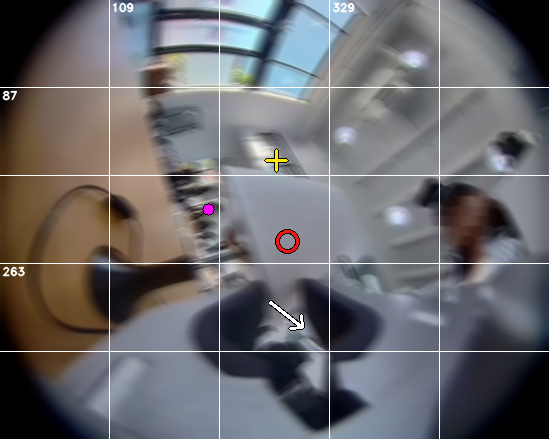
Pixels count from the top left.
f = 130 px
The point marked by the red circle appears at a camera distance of 0.11 metres.
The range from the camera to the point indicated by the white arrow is 1.60 metres.
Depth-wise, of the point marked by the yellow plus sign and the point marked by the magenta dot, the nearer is the point marked by the yellow plus sign.
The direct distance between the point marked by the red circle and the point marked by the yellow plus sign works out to 3.91 metres.
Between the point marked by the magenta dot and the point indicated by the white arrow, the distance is 5.67 metres.
